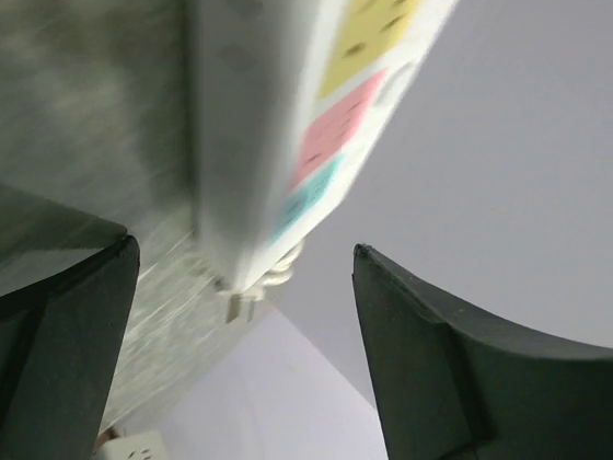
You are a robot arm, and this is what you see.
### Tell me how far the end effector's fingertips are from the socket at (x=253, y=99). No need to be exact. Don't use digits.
seven centimetres

